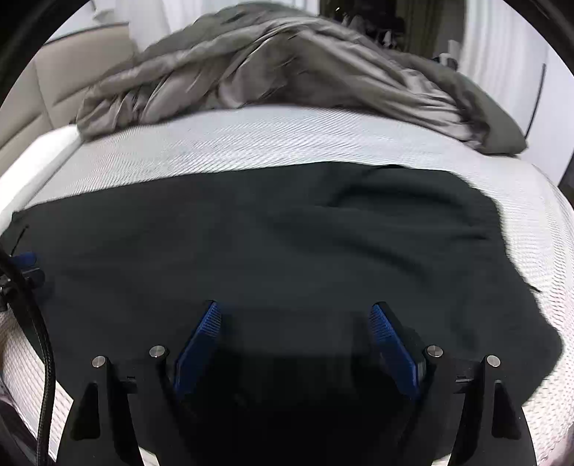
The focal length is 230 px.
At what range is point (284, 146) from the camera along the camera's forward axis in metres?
0.332

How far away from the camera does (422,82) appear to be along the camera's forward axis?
433 mm

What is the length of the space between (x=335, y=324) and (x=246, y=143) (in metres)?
0.319

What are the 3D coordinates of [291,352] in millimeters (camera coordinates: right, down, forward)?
(2, 62, 106)

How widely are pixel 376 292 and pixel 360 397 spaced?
0.064 meters

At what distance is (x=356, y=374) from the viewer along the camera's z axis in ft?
0.317

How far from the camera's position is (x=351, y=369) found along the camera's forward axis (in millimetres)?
98

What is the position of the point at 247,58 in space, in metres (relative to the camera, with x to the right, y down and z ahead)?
(-0.096, -0.421, 0.416)

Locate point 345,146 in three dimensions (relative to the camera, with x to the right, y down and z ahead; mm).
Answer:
(91, -138, 334)

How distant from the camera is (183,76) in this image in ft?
1.405

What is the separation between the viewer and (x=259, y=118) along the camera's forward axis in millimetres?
447

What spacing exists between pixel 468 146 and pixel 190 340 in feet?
2.182

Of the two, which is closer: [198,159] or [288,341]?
[288,341]

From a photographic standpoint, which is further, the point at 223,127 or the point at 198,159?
the point at 223,127

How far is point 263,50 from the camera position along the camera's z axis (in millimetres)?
399

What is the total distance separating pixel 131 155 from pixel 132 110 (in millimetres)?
261

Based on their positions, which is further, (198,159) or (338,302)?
(198,159)

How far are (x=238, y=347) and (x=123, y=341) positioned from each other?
0.078 meters

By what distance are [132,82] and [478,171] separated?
0.847 m

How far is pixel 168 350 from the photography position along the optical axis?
6.4cm

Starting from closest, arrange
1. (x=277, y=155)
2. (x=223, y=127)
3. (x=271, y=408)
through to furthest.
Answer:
(x=271, y=408), (x=277, y=155), (x=223, y=127)

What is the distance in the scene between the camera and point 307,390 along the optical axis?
0.092m

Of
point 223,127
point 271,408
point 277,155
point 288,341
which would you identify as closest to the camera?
point 271,408
